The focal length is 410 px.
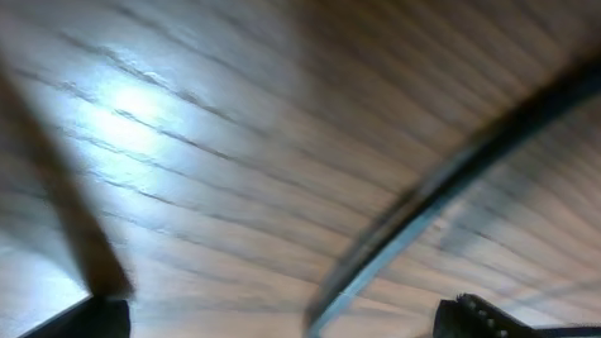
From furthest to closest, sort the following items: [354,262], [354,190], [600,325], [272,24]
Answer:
1. [600,325]
2. [354,262]
3. [354,190]
4. [272,24]

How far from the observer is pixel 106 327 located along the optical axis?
0.303 feet

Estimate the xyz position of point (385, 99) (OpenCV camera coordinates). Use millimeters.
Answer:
(13, -11, 65)

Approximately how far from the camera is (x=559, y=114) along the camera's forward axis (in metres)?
0.072

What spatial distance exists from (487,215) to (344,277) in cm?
3.7

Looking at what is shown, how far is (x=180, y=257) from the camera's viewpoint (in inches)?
3.34

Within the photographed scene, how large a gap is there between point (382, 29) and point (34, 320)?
9.8 cm

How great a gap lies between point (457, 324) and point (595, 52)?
62mm

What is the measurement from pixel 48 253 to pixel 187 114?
0.043 meters

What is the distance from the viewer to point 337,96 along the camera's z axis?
0.063 meters

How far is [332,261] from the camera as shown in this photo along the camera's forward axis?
0.097 metres

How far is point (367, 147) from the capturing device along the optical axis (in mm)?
72

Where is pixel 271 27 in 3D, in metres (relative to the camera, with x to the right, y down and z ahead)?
(-0.004, -0.018, 0.053)

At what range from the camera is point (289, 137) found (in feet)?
0.219

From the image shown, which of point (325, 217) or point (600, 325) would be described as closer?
point (325, 217)

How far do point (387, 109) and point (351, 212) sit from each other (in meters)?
0.026

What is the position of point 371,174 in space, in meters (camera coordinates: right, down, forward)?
(0.013, 0.001, 0.077)

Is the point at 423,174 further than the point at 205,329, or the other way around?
the point at 205,329

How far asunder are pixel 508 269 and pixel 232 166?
8.9 centimetres

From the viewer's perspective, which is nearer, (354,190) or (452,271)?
(354,190)

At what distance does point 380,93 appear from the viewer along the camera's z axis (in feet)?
0.210

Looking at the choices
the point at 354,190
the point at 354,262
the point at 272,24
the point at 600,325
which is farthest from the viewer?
the point at 600,325

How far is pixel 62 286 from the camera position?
85mm
